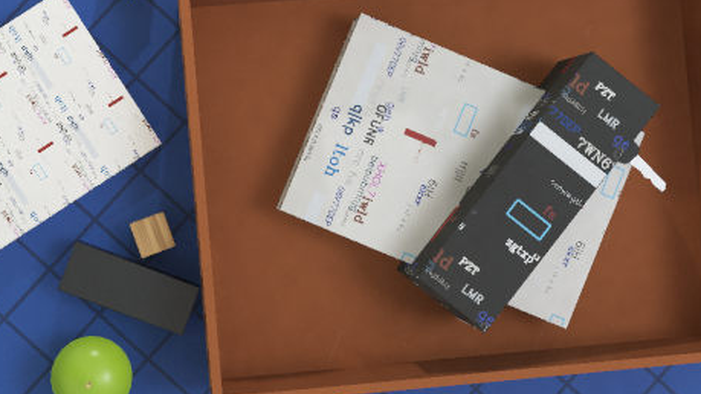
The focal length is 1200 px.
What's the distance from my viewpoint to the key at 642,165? approx. 92 cm
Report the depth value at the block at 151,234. approx. 88 cm
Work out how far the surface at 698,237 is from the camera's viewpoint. approx. 97 cm
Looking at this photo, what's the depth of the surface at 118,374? approx. 86 cm
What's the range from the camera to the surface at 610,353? approx. 92 cm
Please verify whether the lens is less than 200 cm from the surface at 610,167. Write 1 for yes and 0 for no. 1
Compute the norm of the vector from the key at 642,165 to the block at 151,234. approx. 37 cm
